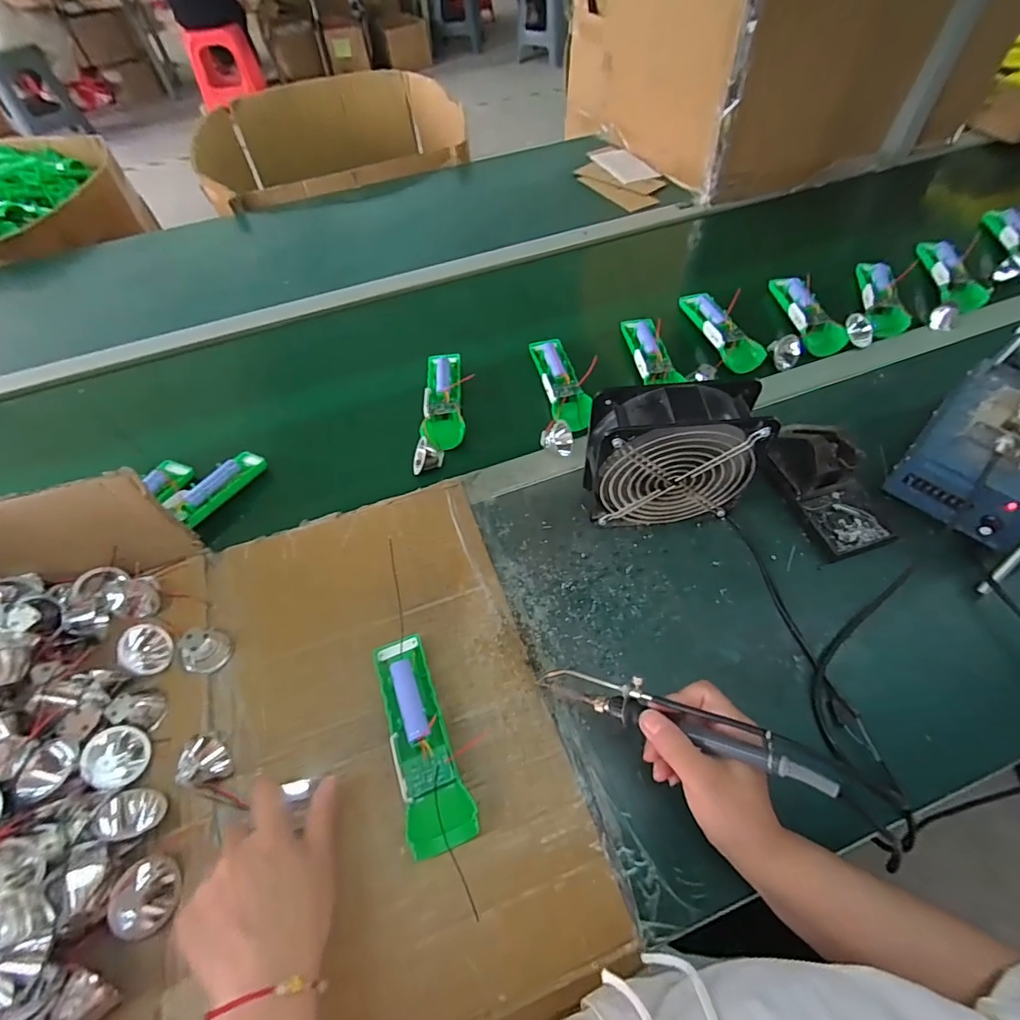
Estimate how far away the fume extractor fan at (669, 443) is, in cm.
48.9
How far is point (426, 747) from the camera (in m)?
0.391
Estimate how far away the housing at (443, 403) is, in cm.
64.5
